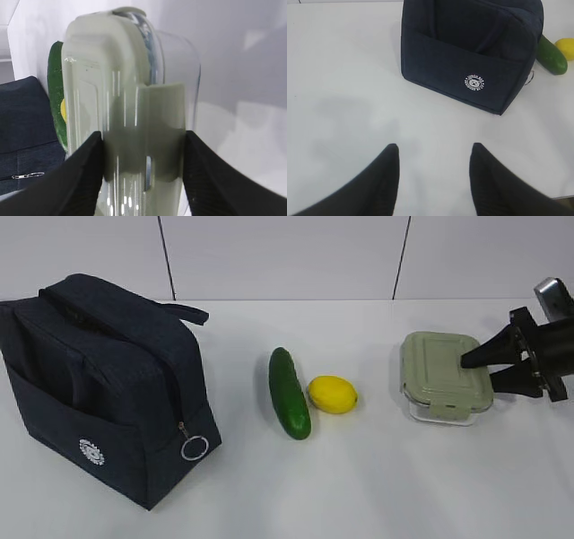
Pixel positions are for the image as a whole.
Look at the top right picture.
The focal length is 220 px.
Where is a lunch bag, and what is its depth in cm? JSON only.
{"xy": [466, 50], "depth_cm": 34.3}
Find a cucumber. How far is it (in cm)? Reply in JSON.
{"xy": [551, 56], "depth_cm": 48.4}
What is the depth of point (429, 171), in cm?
34.9
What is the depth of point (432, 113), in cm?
41.5
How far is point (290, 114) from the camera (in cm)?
39.4
